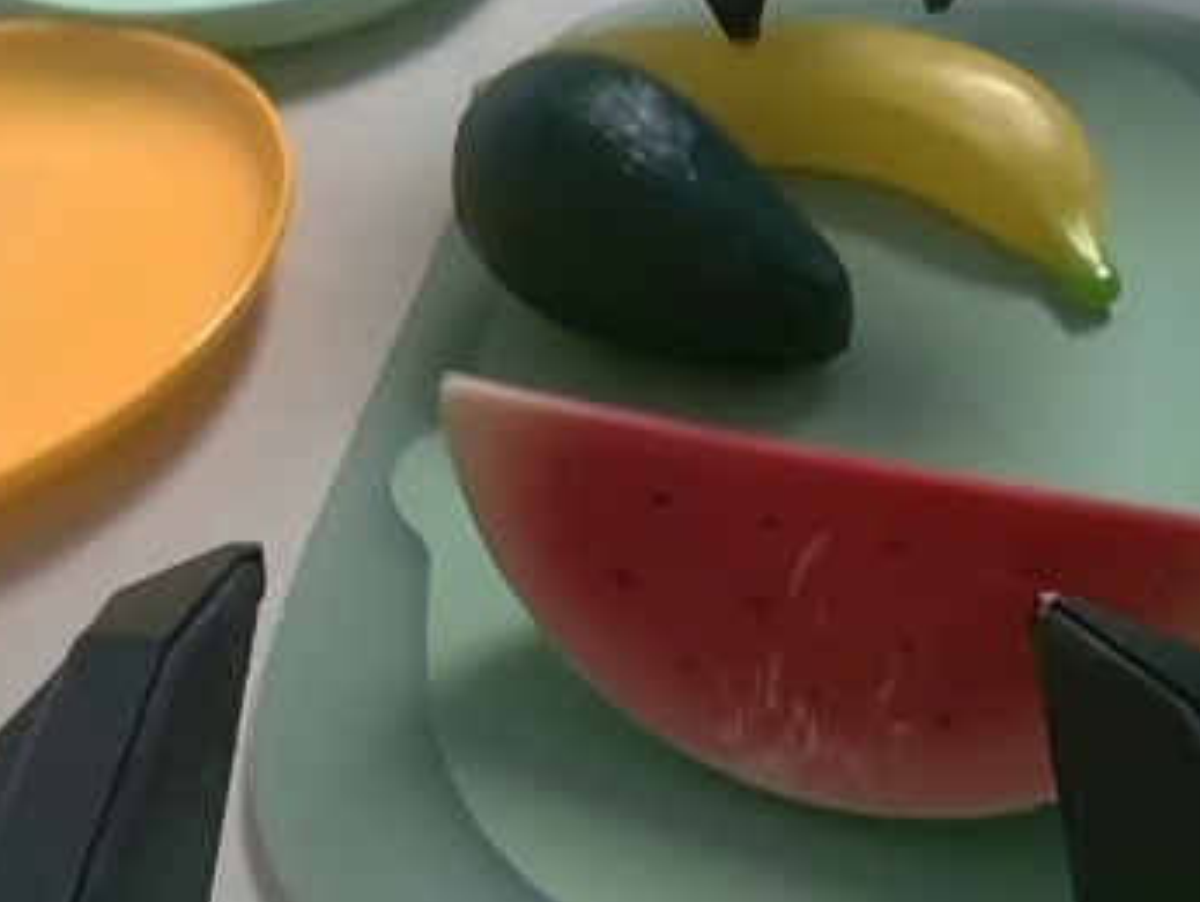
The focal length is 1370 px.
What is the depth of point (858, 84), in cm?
33.5
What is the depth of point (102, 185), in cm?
37.9
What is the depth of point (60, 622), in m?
0.282
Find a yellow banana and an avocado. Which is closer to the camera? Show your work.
Yellow banana: at (924, 116), depth: about 33.0 cm
Avocado: at (615, 209), depth: about 28.5 cm
Comparison: 28.5 < 33.0
Closer: avocado
